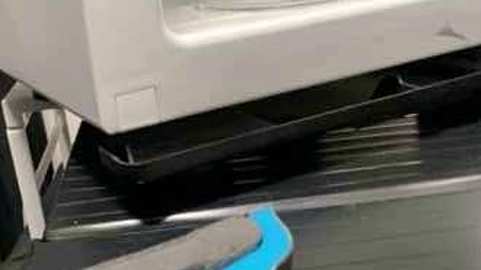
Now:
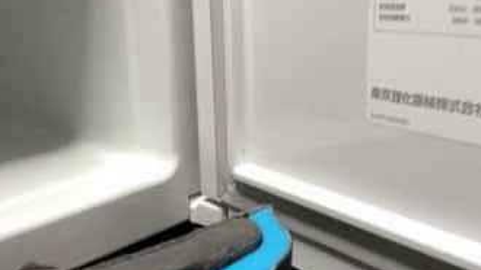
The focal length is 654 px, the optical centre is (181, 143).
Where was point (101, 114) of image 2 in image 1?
out of view
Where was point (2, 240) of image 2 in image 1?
[426, 0]
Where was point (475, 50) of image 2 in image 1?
out of view
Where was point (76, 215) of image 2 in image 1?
out of view
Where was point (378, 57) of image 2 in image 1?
out of view
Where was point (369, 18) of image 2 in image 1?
out of view
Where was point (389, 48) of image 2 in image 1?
out of view
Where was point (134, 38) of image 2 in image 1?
out of view
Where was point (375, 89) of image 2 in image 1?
out of view
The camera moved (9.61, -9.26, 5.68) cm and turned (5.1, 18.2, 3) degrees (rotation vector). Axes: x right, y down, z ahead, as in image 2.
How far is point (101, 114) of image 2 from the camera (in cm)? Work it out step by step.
In image 1: out of view, so can't triangulate
Estimated depth ≈ 43.5 cm
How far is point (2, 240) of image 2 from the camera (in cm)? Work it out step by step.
In image 1: (426, 0)
Lens distortion: small
Corrected for the turn = (426, 0) rotated by (-5.1, -18.2, -3) degrees = (200, 61)
Disparity in x = 200 − 2 = 198 px
Pixels from centre = 200 − 181 = 19 px
Depth = (focal length × move right − pixels from centre × move ahead) / disparity = (654 × 9.61 − 19 × 5.68) / 198 = (6284.94 − 107.92) / 198 = 6177.02 / 198 = 31.2 cm
